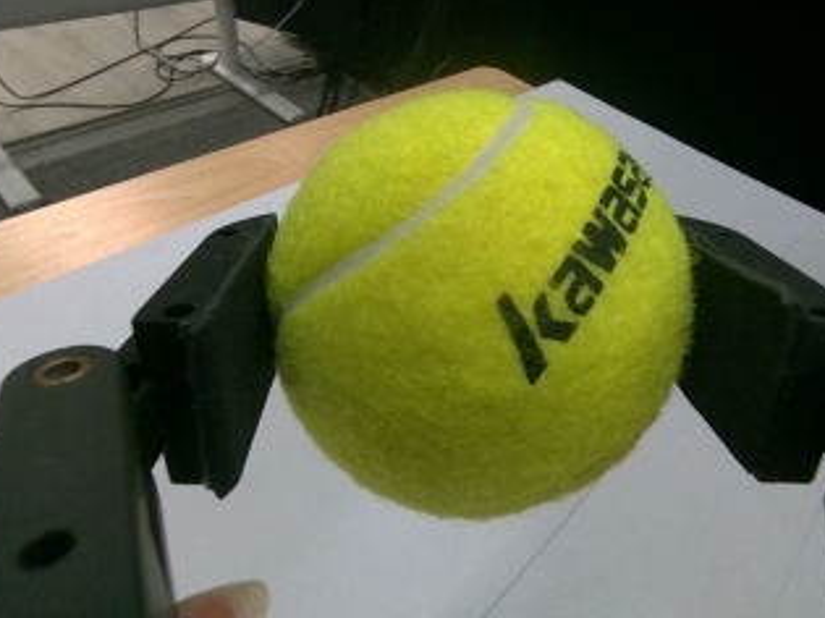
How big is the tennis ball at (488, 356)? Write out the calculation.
Actual span ≈ 6.4 cm
Edge pixels: (455, 94), (509, 512)
Apparent span = √((509 - 455)² + (512 - 94)²) = 421 px
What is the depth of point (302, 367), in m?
0.086
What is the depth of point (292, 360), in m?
0.088
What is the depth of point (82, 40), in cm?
208.6
